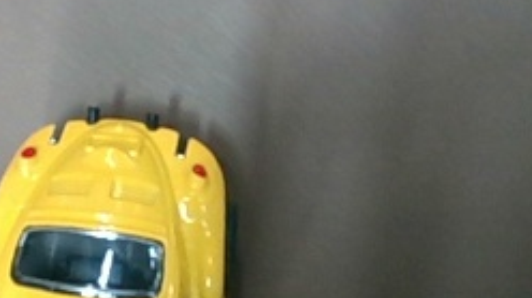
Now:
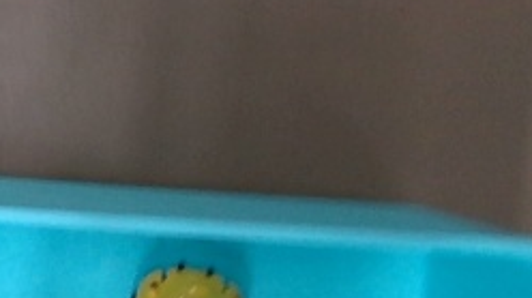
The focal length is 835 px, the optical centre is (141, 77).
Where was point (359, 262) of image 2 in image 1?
out of view
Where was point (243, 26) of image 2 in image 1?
out of view
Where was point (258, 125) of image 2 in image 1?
out of view
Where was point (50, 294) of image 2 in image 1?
out of view
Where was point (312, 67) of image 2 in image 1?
out of view
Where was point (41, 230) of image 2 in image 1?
out of view
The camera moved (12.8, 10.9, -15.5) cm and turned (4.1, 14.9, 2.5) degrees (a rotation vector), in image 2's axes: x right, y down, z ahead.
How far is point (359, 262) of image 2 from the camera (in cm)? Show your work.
Match in image 1: out of view, so can't triangulate
Depth by eye ≈ 33.8 cm
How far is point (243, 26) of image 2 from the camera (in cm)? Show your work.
Match in image 1: out of view, so can't triangulate
Depth by eye ≈ 33.2 cm
